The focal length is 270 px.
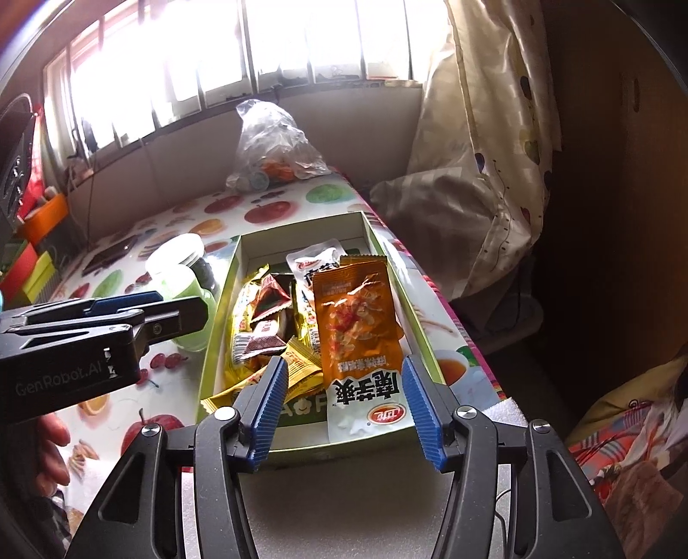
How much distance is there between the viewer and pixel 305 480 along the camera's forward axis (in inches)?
5.01

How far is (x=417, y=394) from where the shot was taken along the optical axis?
9.2 centimetres

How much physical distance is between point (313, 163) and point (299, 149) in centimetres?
5.0

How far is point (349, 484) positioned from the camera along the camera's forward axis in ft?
0.41

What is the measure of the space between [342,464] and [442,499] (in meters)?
0.06

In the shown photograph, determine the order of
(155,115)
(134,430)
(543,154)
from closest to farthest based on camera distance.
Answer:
(134,430)
(543,154)
(155,115)

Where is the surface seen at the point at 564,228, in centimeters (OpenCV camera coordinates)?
(56.8, -16.6, 48.5)

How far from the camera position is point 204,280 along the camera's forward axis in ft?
0.84

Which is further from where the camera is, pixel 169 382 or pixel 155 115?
pixel 155 115

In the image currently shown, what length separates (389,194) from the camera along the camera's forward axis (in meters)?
0.63

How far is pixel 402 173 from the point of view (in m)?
0.69

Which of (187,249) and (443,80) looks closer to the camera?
(187,249)

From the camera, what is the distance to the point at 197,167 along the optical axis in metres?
0.55

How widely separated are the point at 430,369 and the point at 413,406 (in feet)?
0.20

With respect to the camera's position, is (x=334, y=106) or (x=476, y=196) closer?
(x=476, y=196)

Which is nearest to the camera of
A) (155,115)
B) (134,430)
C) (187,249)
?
(134,430)

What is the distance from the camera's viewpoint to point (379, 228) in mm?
338

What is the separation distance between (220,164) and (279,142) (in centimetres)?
23.4

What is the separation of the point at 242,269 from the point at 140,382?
0.537 ft

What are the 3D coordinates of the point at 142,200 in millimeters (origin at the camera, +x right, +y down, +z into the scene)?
(-558, -257, 547)

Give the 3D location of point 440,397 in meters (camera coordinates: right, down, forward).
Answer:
(0.034, 0.036, 0.082)

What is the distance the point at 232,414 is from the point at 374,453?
10.0 centimetres

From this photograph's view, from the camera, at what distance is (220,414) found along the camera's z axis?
73 mm
